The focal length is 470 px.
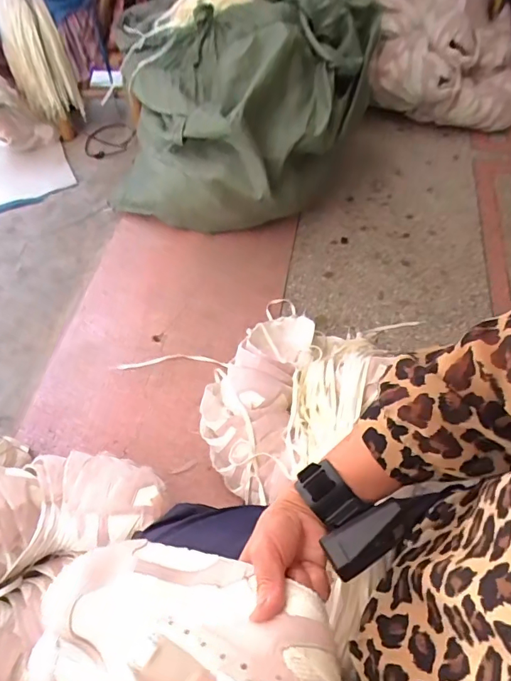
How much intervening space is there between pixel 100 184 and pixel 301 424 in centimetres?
111.5

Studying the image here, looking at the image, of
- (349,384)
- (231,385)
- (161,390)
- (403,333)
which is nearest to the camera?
(349,384)

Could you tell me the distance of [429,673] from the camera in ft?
0.915

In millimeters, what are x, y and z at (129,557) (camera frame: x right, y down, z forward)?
(-97, 168, 351)

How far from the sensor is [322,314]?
1.225 m

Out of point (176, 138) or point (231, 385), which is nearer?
point (231, 385)

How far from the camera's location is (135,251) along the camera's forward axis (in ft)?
4.420

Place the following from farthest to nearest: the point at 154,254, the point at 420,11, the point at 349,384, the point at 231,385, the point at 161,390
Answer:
1. the point at 420,11
2. the point at 154,254
3. the point at 161,390
4. the point at 231,385
5. the point at 349,384

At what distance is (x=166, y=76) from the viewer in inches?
44.73

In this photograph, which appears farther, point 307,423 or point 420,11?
point 420,11

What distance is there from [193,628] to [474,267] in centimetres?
130.5

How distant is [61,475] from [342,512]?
0.549 metres

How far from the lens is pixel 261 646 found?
0.922 ft

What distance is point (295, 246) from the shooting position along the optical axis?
1.368 metres

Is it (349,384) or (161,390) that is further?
(161,390)

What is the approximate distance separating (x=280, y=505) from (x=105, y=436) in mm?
727

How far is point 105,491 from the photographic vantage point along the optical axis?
2.323 ft

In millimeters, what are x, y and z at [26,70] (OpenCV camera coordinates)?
(-677, -793, 1529)

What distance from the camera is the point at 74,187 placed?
1608 mm

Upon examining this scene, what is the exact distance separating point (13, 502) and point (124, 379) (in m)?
0.426

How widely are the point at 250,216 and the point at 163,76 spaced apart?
35.6 cm

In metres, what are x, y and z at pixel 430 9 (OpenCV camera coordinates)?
(0.566, -1.053, 1.608)

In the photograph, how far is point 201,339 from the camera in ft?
3.840
